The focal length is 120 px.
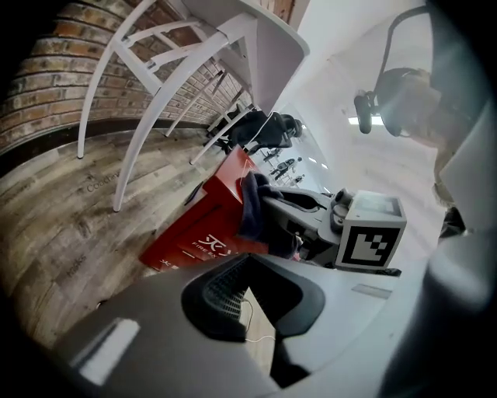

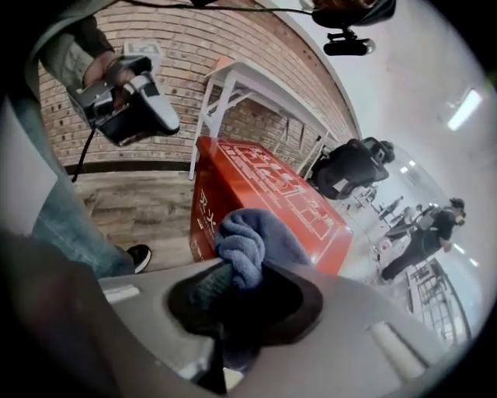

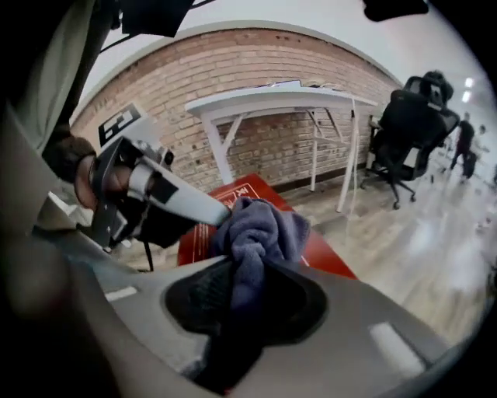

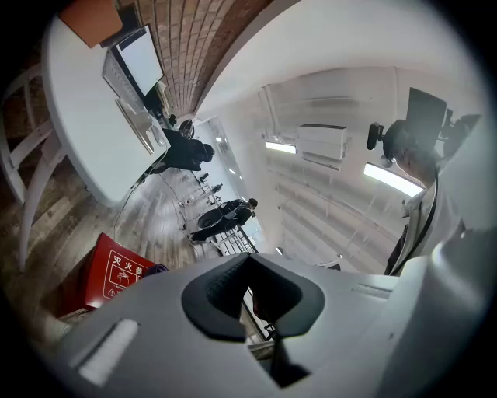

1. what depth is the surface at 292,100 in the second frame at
37.2cm
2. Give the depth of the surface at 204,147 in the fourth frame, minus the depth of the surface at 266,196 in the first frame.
93.7cm
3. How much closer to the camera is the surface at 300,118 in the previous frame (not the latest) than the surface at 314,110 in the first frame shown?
196.2cm
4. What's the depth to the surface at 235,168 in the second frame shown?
19.1cm
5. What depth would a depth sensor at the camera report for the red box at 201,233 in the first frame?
21.2cm
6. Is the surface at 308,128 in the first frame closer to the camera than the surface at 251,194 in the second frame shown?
Nope
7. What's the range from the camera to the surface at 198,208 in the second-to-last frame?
10.4cm
